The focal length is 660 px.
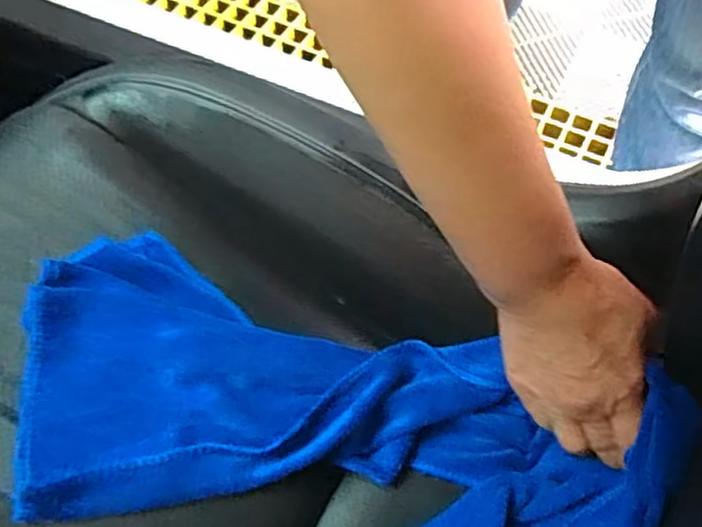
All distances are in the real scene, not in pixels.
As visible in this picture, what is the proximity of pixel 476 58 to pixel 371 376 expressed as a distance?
201 mm

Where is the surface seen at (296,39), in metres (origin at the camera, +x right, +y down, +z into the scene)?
(-0.089, -0.393, 1.247)

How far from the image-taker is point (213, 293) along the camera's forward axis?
416 mm

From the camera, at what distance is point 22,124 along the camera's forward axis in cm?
44.6

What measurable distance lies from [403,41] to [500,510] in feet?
0.85

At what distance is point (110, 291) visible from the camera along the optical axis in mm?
394

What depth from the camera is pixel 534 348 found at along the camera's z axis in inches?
13.97

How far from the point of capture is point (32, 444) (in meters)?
0.36

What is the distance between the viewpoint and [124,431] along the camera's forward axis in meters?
0.37

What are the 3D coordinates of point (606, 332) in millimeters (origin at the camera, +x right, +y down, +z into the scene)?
(137, 37, 336)

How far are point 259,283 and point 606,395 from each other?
0.24 m

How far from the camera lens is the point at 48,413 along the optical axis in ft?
1.20

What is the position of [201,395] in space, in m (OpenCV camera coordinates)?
(-0.084, 0.077, 0.386)

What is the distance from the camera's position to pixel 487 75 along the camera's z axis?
0.944 feet

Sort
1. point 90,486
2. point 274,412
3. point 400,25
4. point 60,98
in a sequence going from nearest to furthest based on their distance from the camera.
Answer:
point 400,25
point 90,486
point 274,412
point 60,98

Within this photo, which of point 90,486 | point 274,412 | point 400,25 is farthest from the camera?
point 274,412

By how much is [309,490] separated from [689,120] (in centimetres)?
51.5

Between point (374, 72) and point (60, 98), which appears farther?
point (60, 98)

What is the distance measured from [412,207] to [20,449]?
253 mm

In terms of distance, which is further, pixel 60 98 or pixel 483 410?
pixel 60 98

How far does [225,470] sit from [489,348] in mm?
176

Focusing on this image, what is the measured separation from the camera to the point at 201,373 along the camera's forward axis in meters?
0.39
